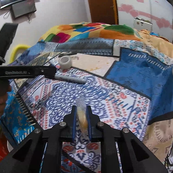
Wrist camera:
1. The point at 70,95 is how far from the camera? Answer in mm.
172
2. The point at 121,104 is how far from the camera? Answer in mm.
144
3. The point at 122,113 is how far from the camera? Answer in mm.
133
